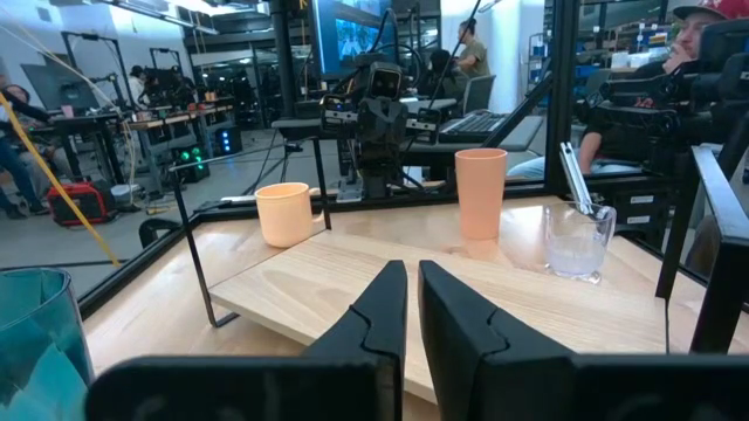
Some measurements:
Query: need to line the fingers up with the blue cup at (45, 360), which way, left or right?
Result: Left.
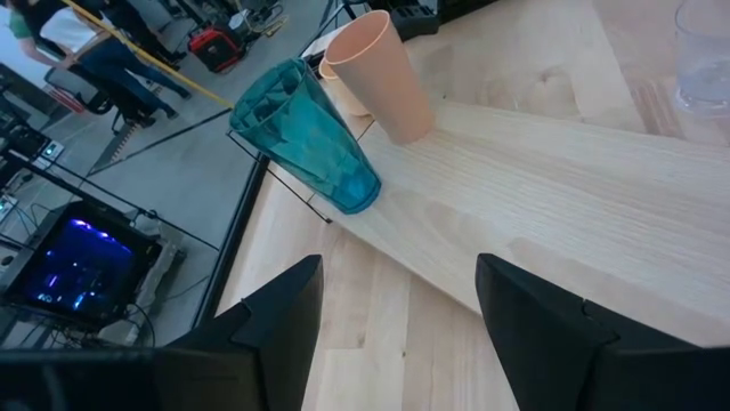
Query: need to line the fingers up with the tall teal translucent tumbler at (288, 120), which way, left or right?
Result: Left.
